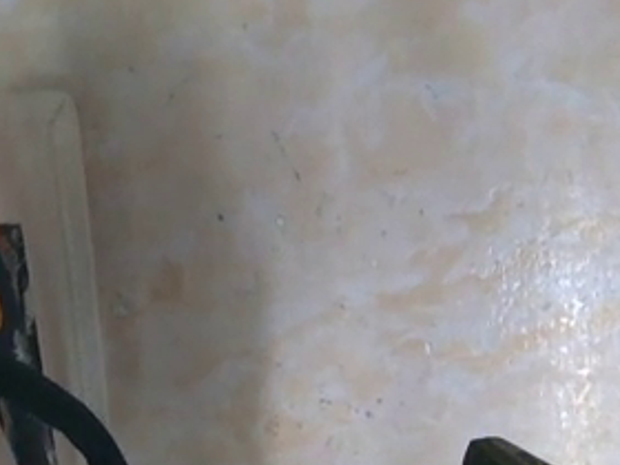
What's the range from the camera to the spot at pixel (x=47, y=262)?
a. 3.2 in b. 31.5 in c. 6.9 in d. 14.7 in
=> d
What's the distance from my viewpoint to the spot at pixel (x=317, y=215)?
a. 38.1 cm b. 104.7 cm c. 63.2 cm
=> a
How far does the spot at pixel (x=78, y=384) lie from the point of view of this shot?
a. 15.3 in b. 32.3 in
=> a
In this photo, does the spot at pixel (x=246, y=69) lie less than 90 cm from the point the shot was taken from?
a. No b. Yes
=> b
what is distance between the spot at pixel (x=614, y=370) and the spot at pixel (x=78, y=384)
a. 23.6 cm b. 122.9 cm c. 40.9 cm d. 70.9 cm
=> a
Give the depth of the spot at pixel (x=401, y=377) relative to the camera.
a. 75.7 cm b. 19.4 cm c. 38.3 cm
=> c
